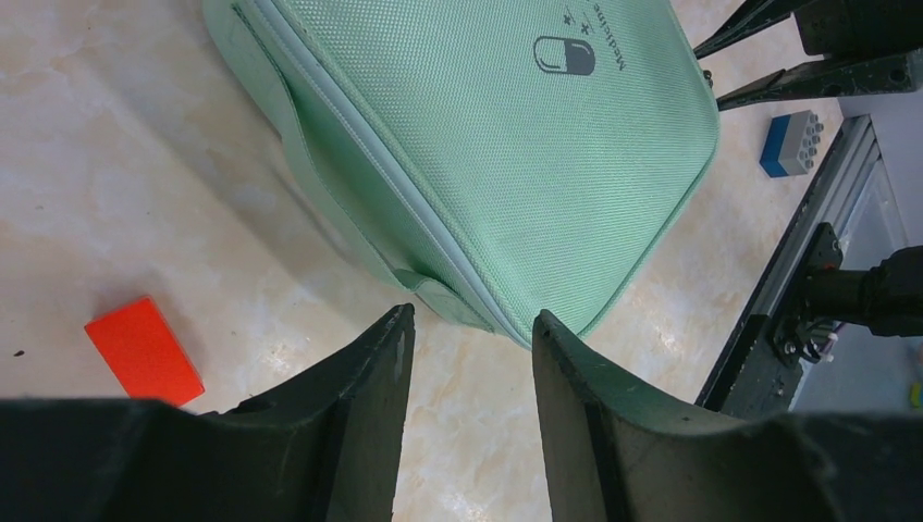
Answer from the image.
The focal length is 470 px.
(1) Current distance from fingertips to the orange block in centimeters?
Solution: 15.5 centimeters
